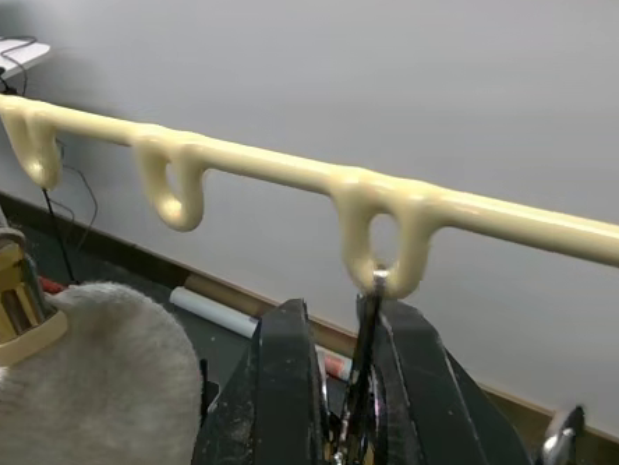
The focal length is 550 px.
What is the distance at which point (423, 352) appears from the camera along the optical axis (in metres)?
0.08

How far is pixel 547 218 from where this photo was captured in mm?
81

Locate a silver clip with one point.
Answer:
(360, 391)

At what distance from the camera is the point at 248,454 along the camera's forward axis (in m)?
0.06

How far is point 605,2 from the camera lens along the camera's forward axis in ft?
2.15

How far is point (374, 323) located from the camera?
8.8 centimetres

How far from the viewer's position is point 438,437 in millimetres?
64

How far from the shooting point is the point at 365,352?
0.305 ft
